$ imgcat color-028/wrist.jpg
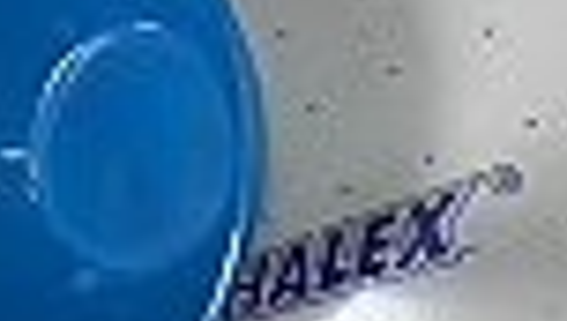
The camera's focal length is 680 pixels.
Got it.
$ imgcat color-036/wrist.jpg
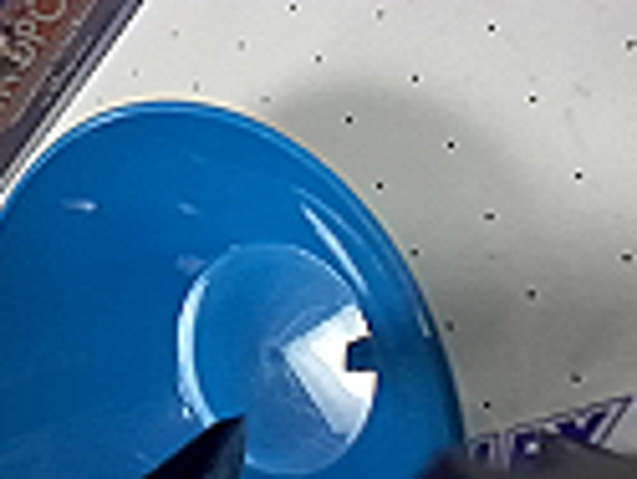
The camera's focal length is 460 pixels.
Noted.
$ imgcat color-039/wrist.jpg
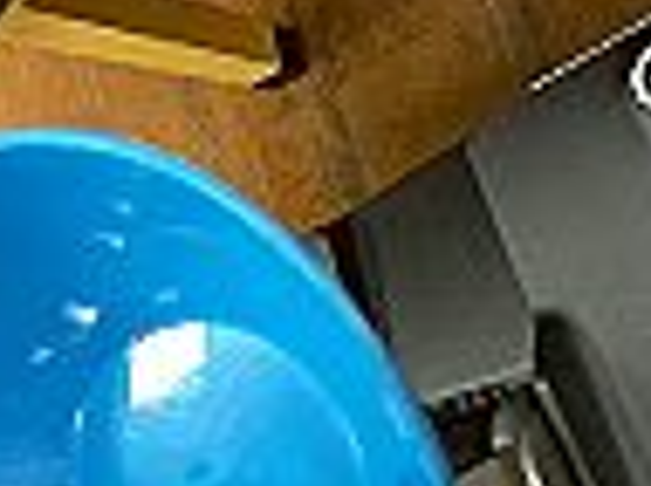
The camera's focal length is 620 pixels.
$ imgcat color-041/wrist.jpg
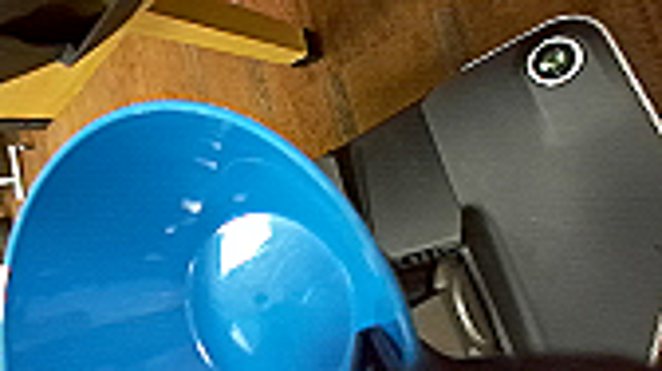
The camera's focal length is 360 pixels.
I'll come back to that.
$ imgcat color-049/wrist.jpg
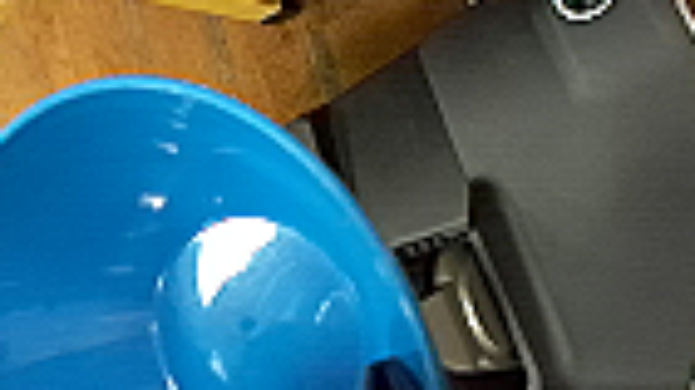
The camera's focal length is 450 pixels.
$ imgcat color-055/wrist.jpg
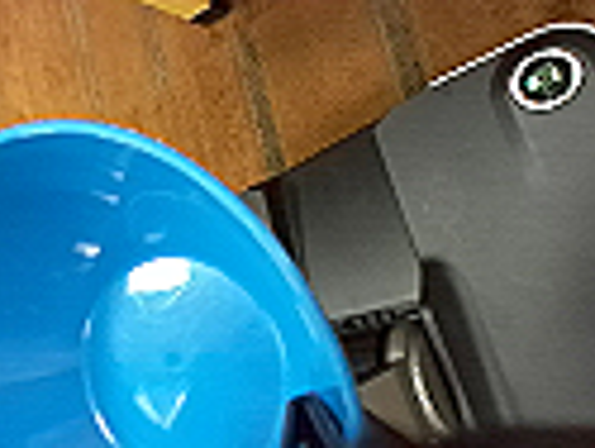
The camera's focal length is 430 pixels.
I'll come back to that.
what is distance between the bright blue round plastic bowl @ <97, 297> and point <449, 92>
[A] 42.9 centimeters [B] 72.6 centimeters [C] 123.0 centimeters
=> A
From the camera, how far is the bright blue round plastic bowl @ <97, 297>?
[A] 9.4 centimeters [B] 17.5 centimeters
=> B
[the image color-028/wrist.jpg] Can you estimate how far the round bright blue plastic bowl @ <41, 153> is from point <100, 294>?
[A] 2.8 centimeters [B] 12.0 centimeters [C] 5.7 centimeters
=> C
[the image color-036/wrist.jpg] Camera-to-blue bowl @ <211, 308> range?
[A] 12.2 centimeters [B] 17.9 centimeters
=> B
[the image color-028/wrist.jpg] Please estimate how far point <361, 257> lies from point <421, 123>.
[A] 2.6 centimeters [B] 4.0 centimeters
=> B
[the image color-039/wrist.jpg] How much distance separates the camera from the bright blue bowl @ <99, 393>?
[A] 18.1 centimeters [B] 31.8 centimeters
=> A
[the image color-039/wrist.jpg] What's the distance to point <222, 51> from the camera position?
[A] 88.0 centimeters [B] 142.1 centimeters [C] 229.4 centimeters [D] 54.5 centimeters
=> A
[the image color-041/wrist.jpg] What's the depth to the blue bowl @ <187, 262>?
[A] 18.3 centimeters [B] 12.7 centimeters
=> A
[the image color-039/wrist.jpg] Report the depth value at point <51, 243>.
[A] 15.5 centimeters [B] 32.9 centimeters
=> A
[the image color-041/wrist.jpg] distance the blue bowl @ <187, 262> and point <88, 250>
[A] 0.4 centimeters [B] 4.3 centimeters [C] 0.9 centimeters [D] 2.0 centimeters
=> B
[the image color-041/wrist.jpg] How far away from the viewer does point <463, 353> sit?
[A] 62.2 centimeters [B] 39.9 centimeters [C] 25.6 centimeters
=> B
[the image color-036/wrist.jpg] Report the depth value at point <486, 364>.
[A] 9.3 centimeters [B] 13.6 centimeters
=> B
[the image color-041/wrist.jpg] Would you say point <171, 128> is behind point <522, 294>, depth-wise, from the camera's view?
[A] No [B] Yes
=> A
